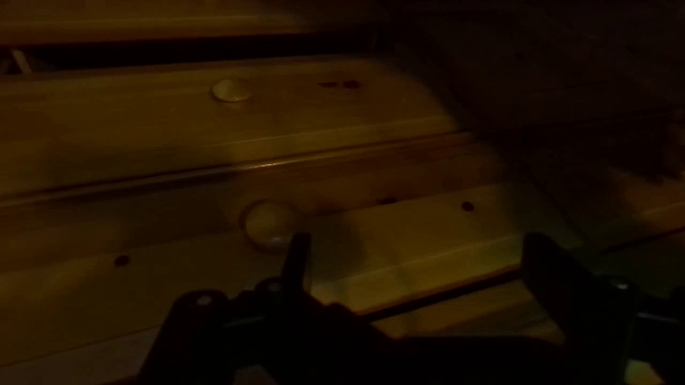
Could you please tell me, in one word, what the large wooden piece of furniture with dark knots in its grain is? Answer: Dresser
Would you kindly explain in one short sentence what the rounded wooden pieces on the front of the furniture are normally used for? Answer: They are normally gripped to pull something open or push it closed.
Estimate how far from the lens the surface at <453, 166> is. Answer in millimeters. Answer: The surface at <453, 166> lies at roughly 397 millimeters from the camera.
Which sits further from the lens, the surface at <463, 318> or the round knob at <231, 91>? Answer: When the round knob at <231, 91> and the surface at <463, 318> are compared by camera distance, the farther is the round knob at <231, 91>.
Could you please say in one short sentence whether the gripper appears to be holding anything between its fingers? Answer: The gripper does not appear to be holding anything; its fingers are open.
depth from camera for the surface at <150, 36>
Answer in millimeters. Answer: The range from the camera to the surface at <150, 36> is 491 millimeters.
